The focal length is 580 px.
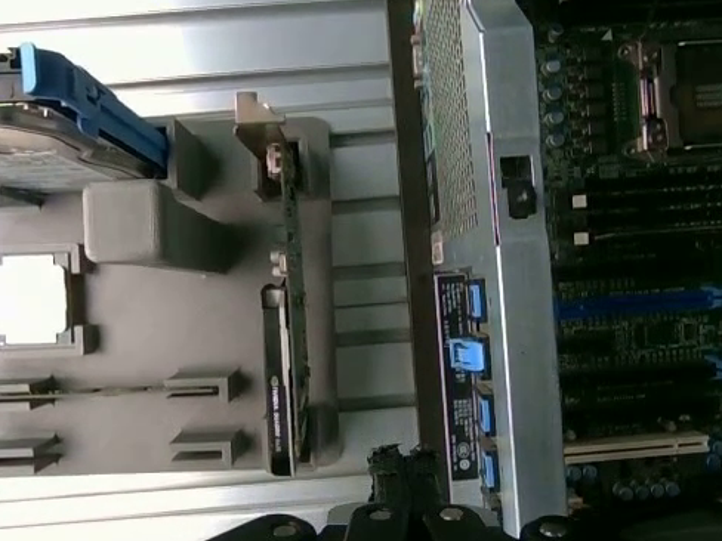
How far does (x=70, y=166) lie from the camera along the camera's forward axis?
0.887 feet

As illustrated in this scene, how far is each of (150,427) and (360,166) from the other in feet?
0.656

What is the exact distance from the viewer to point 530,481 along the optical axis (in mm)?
181

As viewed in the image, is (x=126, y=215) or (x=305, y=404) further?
(x=305, y=404)

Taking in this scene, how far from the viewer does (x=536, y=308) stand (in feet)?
0.596

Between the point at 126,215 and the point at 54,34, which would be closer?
the point at 126,215

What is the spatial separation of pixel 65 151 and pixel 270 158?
3.33 inches

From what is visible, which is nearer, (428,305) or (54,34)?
(428,305)

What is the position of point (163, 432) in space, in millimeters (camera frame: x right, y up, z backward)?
(-117, -96, -343)

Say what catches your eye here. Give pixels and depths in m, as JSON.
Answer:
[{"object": "motherboard", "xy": [639, 362], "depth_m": 0.330}]

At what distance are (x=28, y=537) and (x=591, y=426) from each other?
0.346 metres

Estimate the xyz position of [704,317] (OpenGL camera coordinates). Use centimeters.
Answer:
(19.9, -2.7, -33.0)

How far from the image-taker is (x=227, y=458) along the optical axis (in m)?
0.320

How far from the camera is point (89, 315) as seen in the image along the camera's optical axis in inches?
13.58

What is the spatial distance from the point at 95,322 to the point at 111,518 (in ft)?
0.397

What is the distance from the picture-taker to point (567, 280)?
1.082ft

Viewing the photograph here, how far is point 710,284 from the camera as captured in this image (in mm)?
329

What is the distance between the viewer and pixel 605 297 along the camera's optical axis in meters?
0.329
